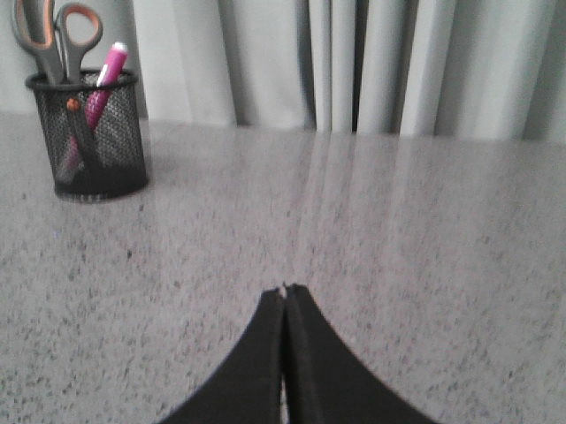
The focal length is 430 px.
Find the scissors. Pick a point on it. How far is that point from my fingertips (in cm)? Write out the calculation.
Where the fingertips would meet: pixel (288, 320), depth ~ 11.7 cm
Scissors: pixel (59, 70), depth ~ 38.9 cm
Ahead = object depth - fingertip depth = 38.9 - 11.7 = 27.2 cm
Right of the fingertips ~ -20.2 cm
Down from the fingertips ~ -15.0 cm
Straight-line distance = sqrt(ahead**2 + right**2 + down**2) = sqrt(27.2**2 + (-20.2)**2 + (-15.0)**2) = 37.1 cm
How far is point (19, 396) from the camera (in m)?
0.20
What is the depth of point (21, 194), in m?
0.39
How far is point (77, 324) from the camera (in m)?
0.24
